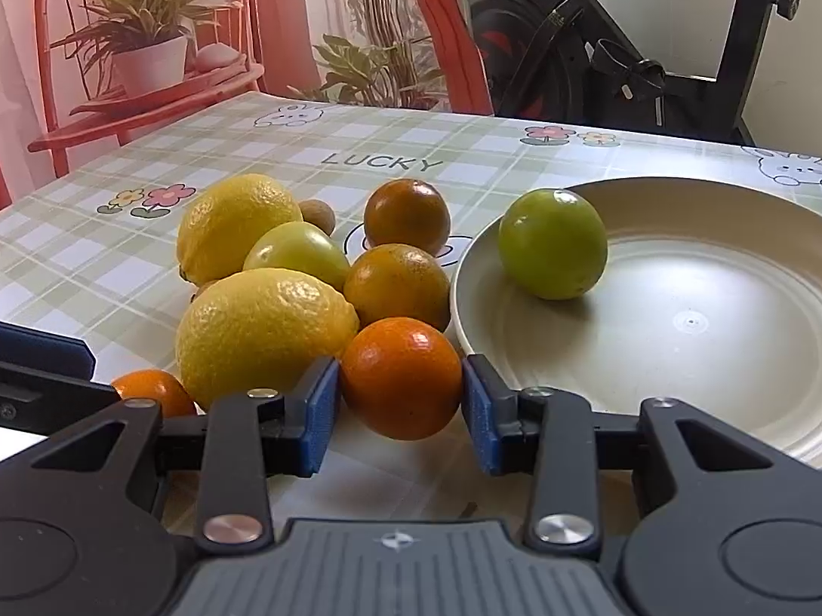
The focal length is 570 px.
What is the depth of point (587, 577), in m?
0.046
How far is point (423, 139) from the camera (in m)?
0.447
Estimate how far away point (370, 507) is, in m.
0.158
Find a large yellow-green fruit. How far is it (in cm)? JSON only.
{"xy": [256, 329], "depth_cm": 17.0}
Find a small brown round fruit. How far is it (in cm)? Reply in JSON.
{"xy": [407, 209], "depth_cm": 25.9}
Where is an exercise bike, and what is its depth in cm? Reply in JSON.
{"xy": [561, 59], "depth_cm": 112.0}
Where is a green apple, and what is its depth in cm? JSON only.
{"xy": [553, 237], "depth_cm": 21.7}
